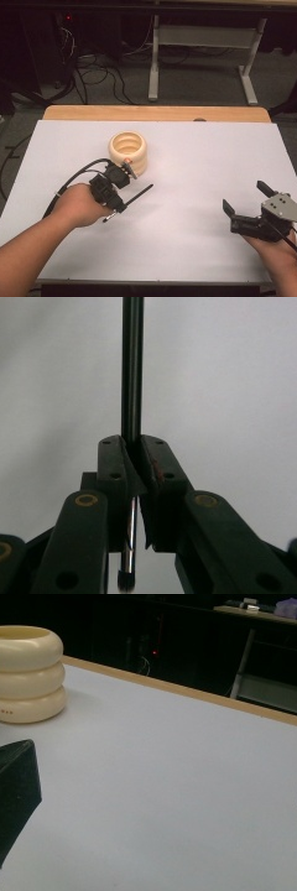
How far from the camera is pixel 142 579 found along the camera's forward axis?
0.158 meters

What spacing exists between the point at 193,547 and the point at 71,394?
10.3 centimetres

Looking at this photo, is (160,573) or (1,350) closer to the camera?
(1,350)

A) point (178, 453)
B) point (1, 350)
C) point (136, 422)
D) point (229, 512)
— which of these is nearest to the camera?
point (229, 512)

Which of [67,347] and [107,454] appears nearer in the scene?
[107,454]

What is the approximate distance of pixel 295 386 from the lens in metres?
0.172

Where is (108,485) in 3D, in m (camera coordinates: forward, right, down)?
(0.076, -0.012, 0.011)

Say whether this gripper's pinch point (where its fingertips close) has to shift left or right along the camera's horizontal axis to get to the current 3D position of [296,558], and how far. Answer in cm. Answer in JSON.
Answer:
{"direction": "right", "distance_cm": 4.0}

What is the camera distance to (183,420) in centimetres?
15.7

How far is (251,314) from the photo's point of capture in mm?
163

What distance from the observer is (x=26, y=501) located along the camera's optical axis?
0.452 ft

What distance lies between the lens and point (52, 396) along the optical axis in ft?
0.452

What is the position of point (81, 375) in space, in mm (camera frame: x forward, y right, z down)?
(141, -36, -38)

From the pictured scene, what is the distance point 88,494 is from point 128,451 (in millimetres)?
31

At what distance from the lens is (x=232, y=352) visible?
16.1 centimetres

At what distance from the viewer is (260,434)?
169 mm

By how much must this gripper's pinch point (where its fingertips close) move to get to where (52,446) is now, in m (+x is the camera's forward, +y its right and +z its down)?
(0.026, -0.042, -0.007)

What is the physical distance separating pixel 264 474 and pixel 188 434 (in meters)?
0.052

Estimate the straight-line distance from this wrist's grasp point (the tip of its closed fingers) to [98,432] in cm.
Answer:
3.9

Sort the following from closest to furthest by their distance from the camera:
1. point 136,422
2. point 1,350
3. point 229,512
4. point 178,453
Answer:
point 229,512
point 136,422
point 1,350
point 178,453

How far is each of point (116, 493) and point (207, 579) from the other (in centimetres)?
3.1

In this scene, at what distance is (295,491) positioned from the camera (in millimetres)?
176

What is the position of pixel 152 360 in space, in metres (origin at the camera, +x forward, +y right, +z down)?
(0.150, 0.002, -0.047)

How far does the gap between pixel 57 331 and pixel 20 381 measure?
33 millimetres

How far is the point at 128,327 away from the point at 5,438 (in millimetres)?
90

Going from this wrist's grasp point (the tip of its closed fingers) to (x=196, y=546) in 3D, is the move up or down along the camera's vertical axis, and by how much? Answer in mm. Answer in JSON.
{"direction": "down", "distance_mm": 17}
